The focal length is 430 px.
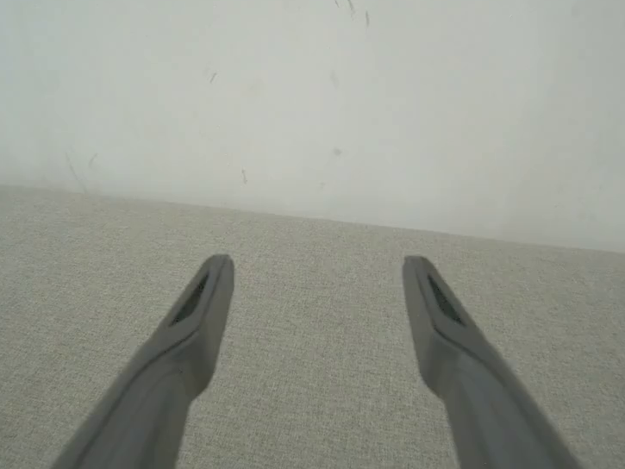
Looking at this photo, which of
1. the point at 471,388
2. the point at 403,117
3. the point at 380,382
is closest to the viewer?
the point at 471,388

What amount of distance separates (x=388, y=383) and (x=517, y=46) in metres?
0.359

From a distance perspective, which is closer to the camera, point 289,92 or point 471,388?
point 471,388

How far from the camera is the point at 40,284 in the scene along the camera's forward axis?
1.119ft

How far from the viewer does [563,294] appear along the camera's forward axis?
360mm

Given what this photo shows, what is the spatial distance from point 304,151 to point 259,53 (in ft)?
0.415

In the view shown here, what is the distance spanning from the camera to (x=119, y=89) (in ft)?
1.759

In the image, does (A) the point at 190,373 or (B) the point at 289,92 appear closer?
(A) the point at 190,373

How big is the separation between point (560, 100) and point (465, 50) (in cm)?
11.7

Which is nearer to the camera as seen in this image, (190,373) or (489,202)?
(190,373)

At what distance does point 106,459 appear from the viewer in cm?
6.2

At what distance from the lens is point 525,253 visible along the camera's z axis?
0.418m

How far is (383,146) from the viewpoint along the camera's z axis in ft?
1.668

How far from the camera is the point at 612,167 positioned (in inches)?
18.39

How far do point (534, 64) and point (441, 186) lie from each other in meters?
0.168

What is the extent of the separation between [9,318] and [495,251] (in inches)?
16.32

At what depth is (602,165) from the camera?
18.44 inches

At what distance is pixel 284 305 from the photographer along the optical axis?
32.9 centimetres

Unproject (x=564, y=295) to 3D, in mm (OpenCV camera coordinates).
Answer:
(214, 52, 360)

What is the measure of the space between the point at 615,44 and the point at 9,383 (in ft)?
1.883

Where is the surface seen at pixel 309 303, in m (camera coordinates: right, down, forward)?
(-0.002, 0.053, 0.330)

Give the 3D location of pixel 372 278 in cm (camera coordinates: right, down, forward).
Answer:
(5.1, 3.8, 36.3)

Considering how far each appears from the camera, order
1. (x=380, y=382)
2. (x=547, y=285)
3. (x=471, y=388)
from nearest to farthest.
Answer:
(x=471, y=388) → (x=380, y=382) → (x=547, y=285)
